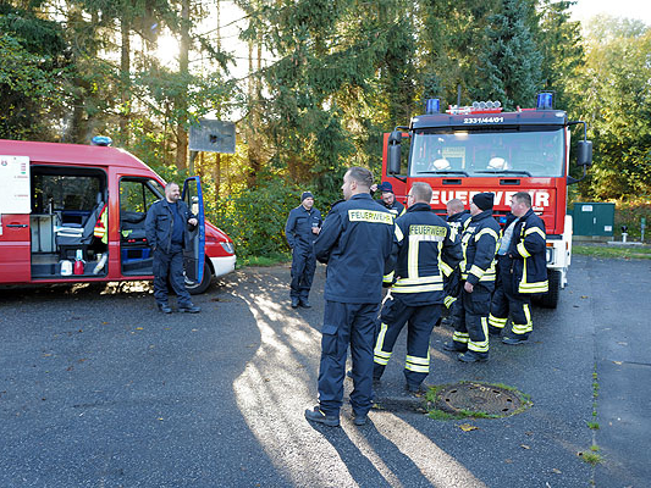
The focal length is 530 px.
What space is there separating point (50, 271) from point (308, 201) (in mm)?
4028

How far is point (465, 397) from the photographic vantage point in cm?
465

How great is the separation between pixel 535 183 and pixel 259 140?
887cm

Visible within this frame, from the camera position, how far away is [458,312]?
601 centimetres

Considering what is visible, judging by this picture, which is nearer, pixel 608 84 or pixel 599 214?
pixel 599 214

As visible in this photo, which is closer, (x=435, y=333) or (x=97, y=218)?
(x=435, y=333)

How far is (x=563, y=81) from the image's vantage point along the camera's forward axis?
2757cm

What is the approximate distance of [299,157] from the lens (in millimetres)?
15466

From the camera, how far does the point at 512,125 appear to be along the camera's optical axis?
7955 millimetres

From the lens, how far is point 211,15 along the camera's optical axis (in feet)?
47.8

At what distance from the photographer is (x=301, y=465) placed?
11.2ft

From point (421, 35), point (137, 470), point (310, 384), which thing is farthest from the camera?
point (421, 35)

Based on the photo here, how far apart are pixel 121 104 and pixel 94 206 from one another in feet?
18.0

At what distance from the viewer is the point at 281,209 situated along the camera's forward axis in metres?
13.8

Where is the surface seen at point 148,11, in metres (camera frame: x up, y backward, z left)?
(5.97, -13.71, 4.54)

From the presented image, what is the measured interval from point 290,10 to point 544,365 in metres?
11.5

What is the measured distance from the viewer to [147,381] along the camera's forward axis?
4.94 meters

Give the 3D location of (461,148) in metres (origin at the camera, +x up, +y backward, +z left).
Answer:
(1.47, -8.13, -2.08)

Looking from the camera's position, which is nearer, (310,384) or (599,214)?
(310,384)

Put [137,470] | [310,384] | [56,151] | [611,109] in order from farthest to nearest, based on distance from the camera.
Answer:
1. [611,109]
2. [56,151]
3. [310,384]
4. [137,470]

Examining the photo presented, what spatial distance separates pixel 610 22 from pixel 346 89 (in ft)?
138

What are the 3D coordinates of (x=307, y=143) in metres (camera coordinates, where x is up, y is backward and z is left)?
(2.86, -15.10, 0.52)

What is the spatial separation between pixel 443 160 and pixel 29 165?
6104 millimetres
